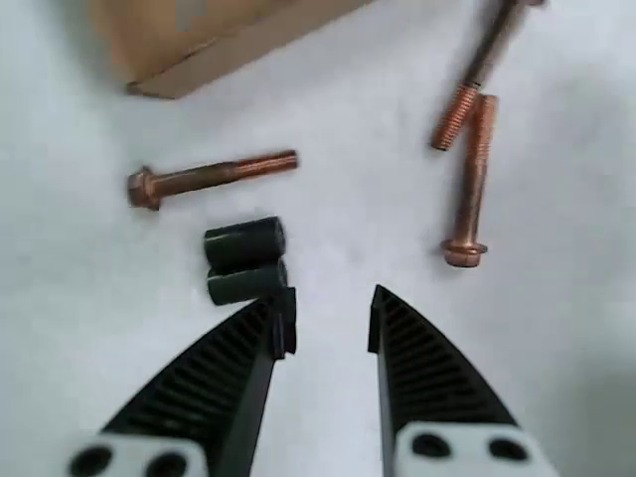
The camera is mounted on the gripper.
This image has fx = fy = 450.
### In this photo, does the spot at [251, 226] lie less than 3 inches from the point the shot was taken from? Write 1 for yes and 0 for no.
0

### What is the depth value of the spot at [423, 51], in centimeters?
approximately 19.2 centimeters

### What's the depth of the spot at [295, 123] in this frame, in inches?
approximately 7.9 inches

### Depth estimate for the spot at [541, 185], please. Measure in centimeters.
approximately 20.2 centimeters

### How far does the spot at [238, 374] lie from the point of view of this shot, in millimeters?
approximately 97 millimeters

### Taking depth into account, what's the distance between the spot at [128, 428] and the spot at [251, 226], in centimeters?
approximately 12.3 centimeters

